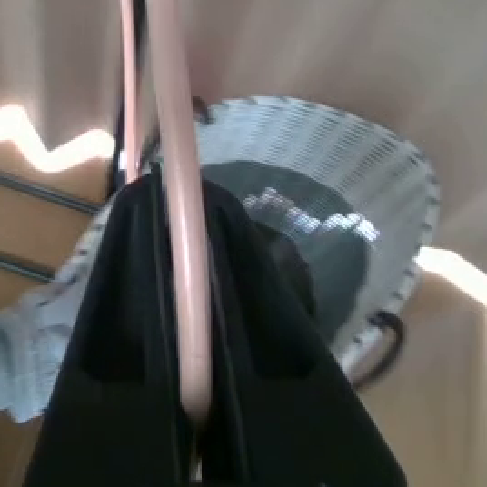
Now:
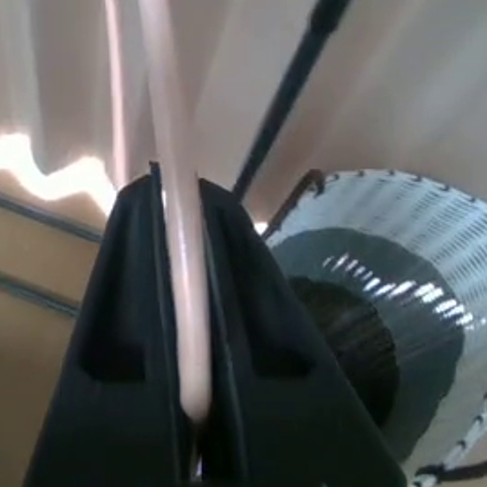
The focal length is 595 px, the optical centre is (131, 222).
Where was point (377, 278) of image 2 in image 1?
[292, 212]
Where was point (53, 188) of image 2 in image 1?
out of view
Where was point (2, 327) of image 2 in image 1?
out of view
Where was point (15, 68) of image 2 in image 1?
out of view
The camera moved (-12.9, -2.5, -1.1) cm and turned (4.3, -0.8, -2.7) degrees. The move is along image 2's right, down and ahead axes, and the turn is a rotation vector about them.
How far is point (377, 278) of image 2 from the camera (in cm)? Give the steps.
Same point in image 1: (292, 212)
Lens distortion: small
Without the rotation = (292, 212) rotated by (-4.3, 0.8, 2.7) degrees = (301, 265)
Disparity in x = 301 − 377 = -76 px
Pixels from centre = 301 − 131 = 170 px
Depth = (focal length × move right − pixels from centre × move ahead) ÷ disparity = (595 × (-12.9) − 170 × (-1.1)) ÷ (-76) = (-7675.5 − (-187)) ÷ (-76) = -7488.5 ÷ (-76) = 98.5 cm
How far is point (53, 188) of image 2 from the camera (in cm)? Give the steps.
Same point in image 1: out of view, so can't triangulate
Depth by eye ≈ 120.0 cm
